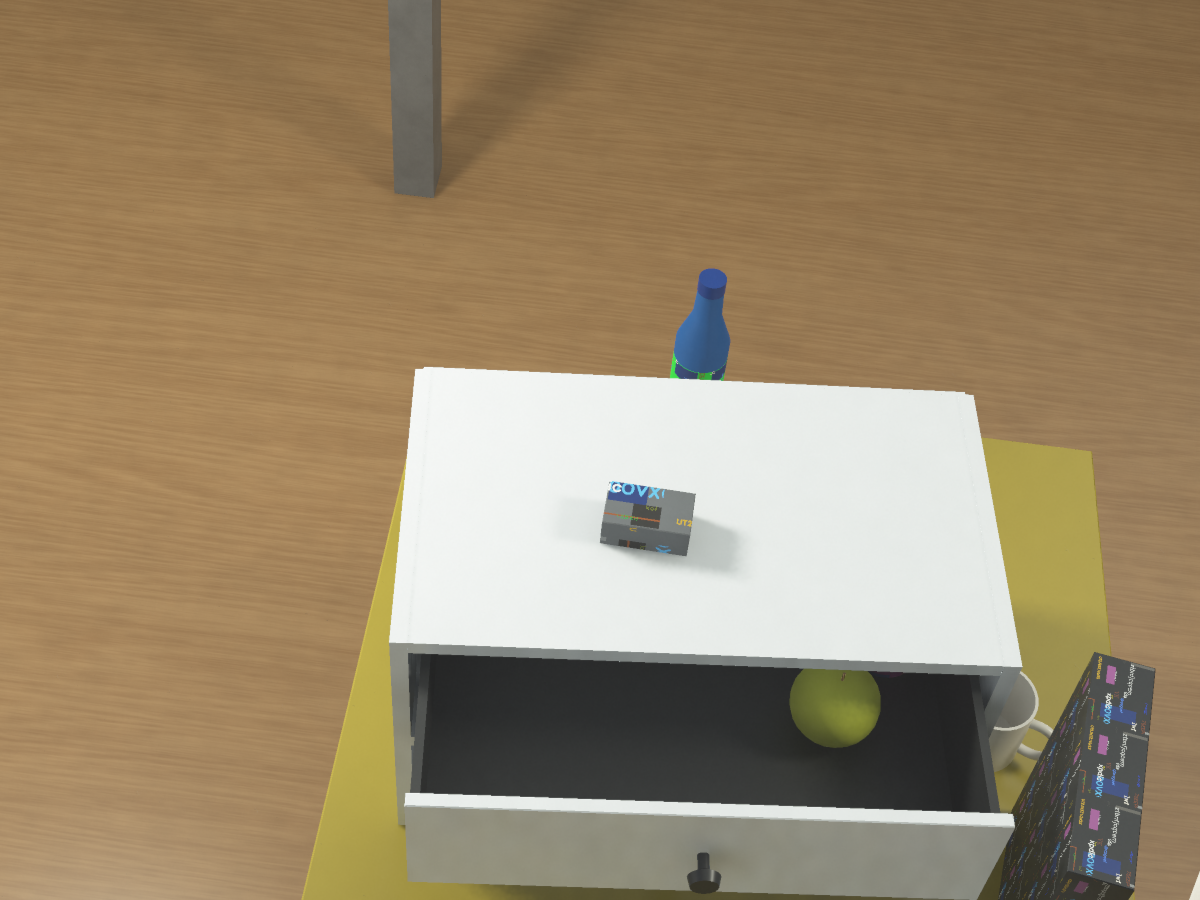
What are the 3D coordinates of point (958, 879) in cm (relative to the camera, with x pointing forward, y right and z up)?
(143.1, 29.7, -35.6)

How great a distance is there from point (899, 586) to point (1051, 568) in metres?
0.484

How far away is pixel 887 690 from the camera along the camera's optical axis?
5.207ft

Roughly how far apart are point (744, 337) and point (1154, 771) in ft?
3.228

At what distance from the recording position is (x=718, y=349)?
1879mm

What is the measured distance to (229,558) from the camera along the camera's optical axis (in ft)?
8.529

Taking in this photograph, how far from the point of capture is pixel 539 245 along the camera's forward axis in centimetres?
307.7

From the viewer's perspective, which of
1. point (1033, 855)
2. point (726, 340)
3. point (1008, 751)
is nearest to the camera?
point (1033, 855)

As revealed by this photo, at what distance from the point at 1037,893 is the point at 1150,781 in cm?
109.6

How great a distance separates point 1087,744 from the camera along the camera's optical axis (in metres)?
1.425

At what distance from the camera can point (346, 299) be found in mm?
2960

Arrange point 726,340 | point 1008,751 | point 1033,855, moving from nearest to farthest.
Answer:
1. point 1033,855
2. point 1008,751
3. point 726,340

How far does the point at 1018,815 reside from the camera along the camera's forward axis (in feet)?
5.429

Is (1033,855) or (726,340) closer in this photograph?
(1033,855)

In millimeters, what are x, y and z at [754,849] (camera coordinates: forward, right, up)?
(1391, 124, -322)

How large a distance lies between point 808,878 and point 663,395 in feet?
1.493

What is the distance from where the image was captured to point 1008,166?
3301mm

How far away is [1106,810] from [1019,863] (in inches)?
8.33

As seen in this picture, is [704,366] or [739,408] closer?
[739,408]

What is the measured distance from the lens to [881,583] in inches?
58.34

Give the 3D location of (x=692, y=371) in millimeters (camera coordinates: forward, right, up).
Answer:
(1898, 102, 86)

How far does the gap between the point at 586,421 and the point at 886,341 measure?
1.503 meters

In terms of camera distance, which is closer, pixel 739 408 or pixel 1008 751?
pixel 739 408
